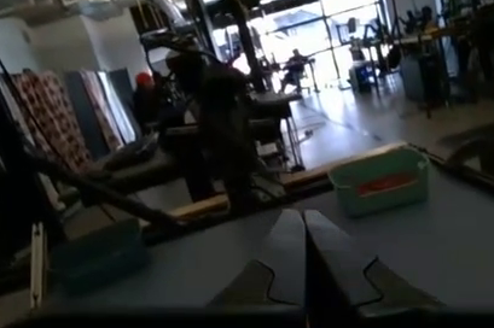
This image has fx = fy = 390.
Does the teal basket at <368, 176> fit in 8 cm of space side to side?
no

